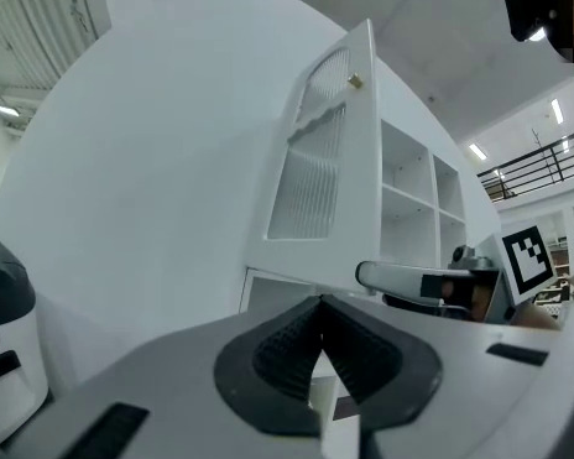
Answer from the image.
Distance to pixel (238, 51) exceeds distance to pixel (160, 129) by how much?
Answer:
About 12.5 centimetres.
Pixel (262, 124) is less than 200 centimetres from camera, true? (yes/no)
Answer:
Yes.
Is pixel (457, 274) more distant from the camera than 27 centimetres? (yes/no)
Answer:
No.
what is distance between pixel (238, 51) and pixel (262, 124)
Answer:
About 51.5 centimetres.
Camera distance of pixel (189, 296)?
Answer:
About 55.6 centimetres.
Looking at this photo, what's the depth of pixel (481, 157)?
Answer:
About 344.5 centimetres.
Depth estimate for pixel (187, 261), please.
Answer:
About 57.1 centimetres.
